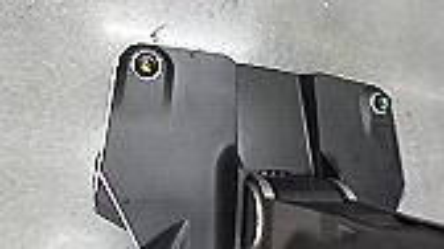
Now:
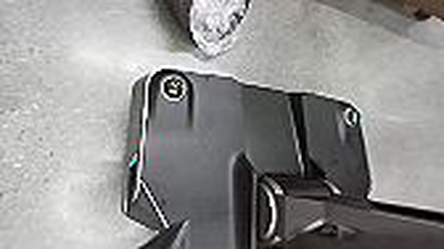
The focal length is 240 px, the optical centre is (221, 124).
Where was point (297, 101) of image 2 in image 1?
[309, 84]
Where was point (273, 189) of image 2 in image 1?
[262, 191]
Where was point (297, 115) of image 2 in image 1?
[308, 101]
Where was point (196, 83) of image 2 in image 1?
[177, 60]
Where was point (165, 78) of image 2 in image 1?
[137, 53]
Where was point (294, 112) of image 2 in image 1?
[305, 98]
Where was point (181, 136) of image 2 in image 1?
[154, 122]
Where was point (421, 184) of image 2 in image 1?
out of view
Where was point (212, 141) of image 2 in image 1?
[193, 129]
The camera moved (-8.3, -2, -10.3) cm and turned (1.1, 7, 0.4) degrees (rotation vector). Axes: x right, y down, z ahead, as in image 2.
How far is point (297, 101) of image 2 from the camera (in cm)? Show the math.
Same point in image 1: (309, 84)
Lens distortion: small
With the camera's turn undone = (309, 84) rotated by (-1.1, -7, -0.4) degrees = (277, 90)
Disparity in x = 277 - 297 = -20 px
Pixels from centre = 277 - 221 = 56 px
Depth = (focal length × move right - pixels from centre × move ahead) / disparity = (240 × (-8.3) - 56 × (-10.3)) / (-20) = (-1992 - (-576.8)) / (-20) = -1415.2 / (-20) = 70.8 cm
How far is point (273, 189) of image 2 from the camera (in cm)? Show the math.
Same point in image 1: (262, 191)
Lens distortion: small
With the camera's turn undone = (262, 191) rotated by (-1.1, -7, -0.4) degrees = (233, 195)
Disparity in x = 233 - 273 = -40 px
Pixels from centre = 233 - 221 = 12 px
Depth = (focal length × move right - pixels from centre × move ahead) / disparity = (240 × (-8.3) - 12 × (-10.3)) / (-40) = (-1992 - (-123.6)) / (-40) = -1868.4 / (-40) = 46.7 cm
